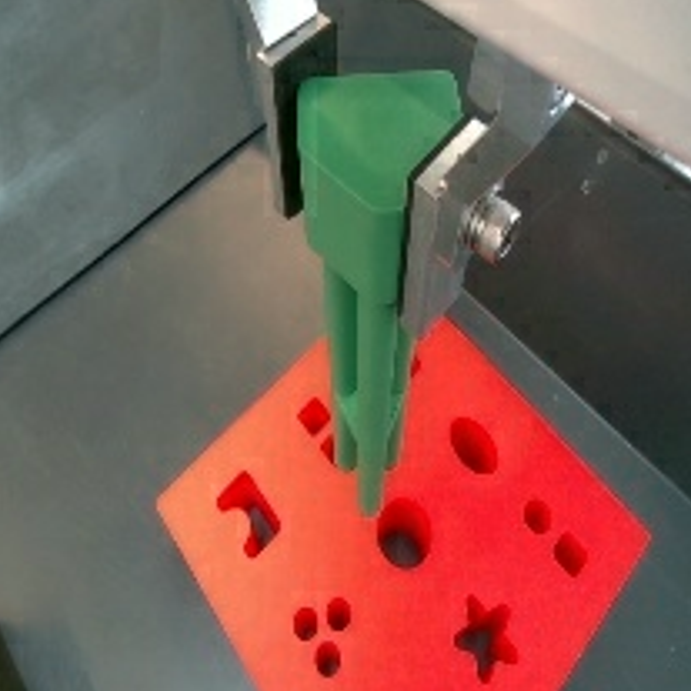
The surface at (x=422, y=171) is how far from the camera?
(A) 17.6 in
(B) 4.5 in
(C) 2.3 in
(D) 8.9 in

(B) 4.5 in

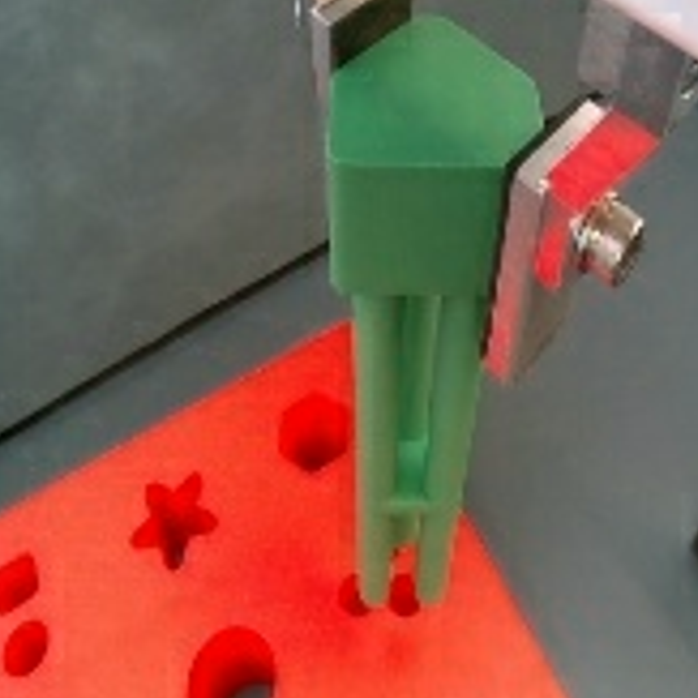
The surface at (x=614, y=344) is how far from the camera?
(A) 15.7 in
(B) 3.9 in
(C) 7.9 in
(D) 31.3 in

(A) 15.7 in

